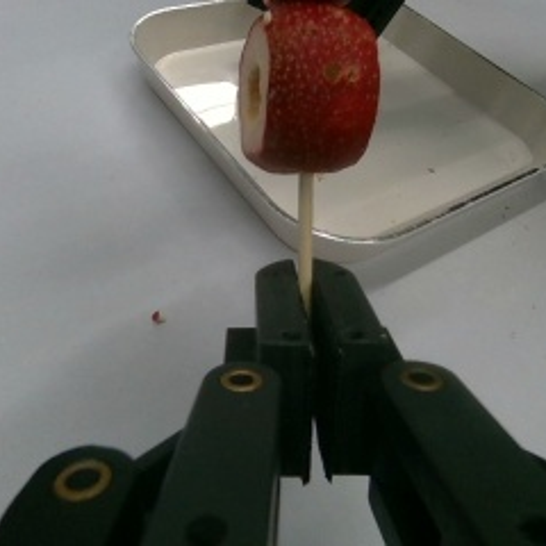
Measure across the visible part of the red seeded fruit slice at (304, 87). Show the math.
True size ≈ 2.5 cm
Edges: (240, 87), (378, 87)
Size in the image = 378 - 240 = 138 px
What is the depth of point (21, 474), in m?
0.112
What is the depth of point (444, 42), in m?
0.241
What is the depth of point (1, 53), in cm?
21.3
